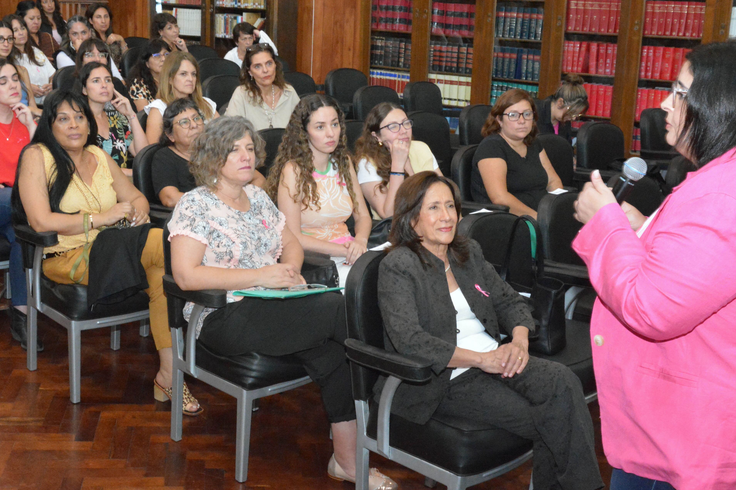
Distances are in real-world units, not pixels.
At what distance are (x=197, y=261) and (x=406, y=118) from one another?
1515mm

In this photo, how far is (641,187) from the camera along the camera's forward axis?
3714mm

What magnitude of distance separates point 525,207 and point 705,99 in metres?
2.84

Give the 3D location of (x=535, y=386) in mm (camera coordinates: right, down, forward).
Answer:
(464, 393, 2334)

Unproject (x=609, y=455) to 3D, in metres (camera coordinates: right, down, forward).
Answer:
(0.44, 0.39, 1.55)

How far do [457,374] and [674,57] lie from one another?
535 cm

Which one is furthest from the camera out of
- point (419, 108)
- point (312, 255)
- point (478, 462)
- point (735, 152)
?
point (419, 108)

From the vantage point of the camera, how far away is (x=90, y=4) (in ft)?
32.8

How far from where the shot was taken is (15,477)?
2687 millimetres

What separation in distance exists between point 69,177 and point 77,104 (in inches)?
12.3

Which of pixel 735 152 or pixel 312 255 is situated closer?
pixel 735 152

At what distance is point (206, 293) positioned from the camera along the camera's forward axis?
8.74ft

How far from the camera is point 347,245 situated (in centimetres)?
350

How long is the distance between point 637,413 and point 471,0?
6925 mm

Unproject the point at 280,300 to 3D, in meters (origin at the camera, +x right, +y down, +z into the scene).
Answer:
(-0.29, 0.18, 2.76)

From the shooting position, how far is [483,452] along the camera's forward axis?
2.24m

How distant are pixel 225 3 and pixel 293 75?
2.93 metres

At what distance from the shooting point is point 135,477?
2.75m

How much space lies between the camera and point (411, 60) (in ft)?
27.3

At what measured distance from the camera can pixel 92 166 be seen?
3.60 m

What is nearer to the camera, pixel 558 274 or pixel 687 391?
pixel 687 391

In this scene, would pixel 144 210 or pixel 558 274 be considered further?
pixel 144 210

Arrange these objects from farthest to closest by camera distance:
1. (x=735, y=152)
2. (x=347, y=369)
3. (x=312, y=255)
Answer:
(x=312, y=255) > (x=347, y=369) > (x=735, y=152)
